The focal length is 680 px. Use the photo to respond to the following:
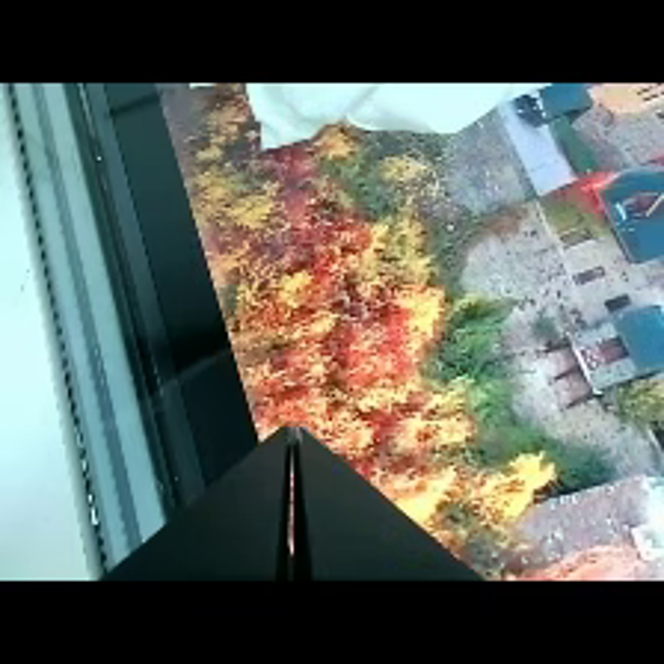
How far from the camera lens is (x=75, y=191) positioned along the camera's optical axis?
471 millimetres

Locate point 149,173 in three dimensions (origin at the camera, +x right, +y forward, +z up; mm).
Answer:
(-94, 460, 132)

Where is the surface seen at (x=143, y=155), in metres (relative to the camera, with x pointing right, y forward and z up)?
(-0.099, 0.466, 0.146)

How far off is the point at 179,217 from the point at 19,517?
211mm

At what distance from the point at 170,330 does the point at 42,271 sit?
11.0 centimetres

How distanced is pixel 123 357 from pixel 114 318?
28 mm

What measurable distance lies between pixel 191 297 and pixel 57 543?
16.6cm

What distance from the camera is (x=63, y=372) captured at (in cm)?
43.3

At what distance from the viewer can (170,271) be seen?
43.1 cm

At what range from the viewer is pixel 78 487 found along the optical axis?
407 mm

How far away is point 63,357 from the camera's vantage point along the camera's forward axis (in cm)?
43.8

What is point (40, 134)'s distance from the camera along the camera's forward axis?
19.51 inches

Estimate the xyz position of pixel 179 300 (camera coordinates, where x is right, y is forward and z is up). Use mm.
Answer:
(-68, 422, 42)

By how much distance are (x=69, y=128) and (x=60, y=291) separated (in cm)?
12.8

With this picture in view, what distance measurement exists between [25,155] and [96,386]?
194mm

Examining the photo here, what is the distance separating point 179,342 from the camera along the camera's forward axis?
1.354ft

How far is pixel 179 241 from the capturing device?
437mm

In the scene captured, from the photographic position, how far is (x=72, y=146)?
48.5 centimetres
